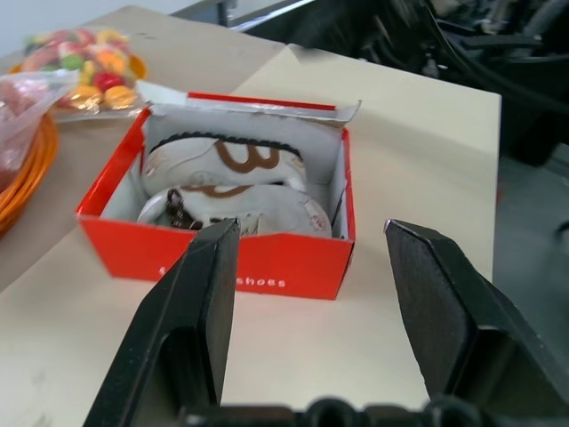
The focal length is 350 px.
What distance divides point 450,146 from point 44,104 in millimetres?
414

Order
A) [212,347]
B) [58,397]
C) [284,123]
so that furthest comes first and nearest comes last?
[284,123] → [58,397] → [212,347]

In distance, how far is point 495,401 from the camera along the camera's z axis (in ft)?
0.205

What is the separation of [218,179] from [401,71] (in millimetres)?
402

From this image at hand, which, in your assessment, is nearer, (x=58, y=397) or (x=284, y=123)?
(x=58, y=397)

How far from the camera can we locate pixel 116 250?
24.6 cm

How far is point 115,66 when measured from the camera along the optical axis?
37.0cm

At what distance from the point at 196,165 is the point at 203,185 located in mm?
17

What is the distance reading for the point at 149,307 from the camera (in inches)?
2.57

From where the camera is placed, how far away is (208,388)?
6.7 centimetres

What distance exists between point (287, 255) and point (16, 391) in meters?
0.190

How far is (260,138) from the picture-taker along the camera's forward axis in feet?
0.995

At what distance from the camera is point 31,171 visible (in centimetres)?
28.6

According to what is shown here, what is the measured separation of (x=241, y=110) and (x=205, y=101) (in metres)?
0.033

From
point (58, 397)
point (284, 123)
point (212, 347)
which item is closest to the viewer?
point (212, 347)

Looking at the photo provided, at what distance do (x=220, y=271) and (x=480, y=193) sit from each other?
374 millimetres

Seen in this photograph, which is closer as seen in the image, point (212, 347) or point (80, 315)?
point (212, 347)

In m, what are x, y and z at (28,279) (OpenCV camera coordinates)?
(-0.198, 0.051, 0.269)

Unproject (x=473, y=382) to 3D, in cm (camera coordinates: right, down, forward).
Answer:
(3.6, 3.1, 6.5)

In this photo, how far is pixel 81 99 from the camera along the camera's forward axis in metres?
0.334

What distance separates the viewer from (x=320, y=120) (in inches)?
11.54

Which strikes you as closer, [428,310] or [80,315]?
[428,310]

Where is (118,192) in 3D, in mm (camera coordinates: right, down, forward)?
(-122, -16, 260)
